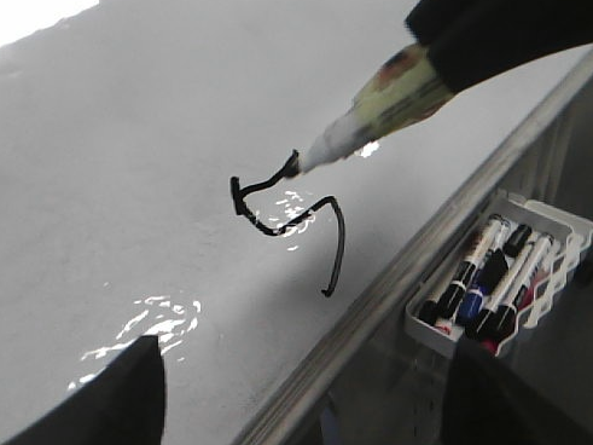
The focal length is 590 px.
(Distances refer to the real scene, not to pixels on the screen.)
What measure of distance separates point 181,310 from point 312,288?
0.248 ft

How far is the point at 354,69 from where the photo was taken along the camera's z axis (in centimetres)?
38.4

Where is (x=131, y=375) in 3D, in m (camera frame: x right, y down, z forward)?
(-0.026, 0.024, 0.094)

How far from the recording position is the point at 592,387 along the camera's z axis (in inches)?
50.74

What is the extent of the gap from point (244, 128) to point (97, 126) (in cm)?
7.9

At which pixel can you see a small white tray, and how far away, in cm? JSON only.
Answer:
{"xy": [559, 233], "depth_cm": 59.6}

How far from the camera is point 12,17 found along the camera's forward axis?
0.278 meters

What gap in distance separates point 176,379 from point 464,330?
314 millimetres

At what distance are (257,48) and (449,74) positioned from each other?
16.5 cm

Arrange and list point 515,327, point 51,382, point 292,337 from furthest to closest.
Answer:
point 515,327 > point 292,337 > point 51,382

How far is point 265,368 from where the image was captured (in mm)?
300

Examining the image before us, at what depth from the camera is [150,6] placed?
1.039ft

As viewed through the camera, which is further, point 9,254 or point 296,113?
point 296,113

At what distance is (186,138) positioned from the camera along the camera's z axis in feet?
1.013

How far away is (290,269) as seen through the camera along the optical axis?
1.056ft

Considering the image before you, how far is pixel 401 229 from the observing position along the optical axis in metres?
0.372

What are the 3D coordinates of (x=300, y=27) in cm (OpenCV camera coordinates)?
(0.2, -12.1, 36.9)

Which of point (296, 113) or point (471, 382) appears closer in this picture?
point (471, 382)
